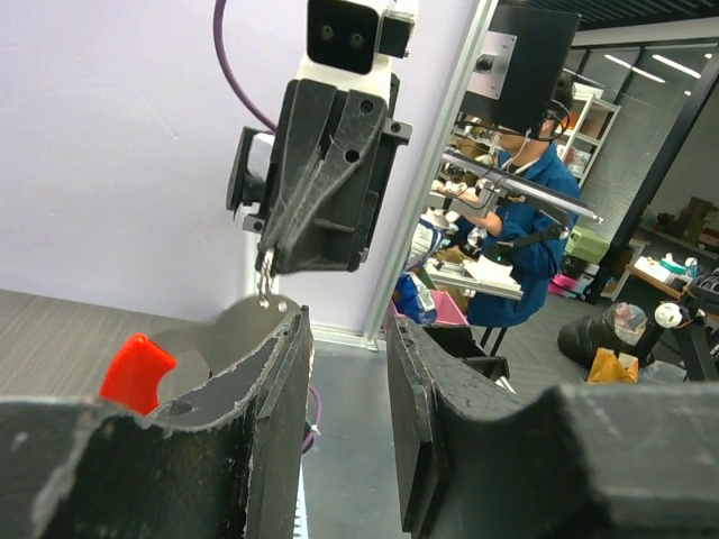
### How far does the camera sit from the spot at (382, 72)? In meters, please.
0.263

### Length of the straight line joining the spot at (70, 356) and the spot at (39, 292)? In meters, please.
0.207

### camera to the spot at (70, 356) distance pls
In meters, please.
0.618

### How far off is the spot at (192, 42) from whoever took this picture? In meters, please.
0.657

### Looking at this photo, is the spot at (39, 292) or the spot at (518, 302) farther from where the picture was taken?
spot at (518, 302)

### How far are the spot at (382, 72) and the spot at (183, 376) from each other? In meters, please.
0.552

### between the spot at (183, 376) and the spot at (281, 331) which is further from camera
spot at (183, 376)

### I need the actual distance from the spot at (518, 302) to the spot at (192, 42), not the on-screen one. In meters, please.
1.269

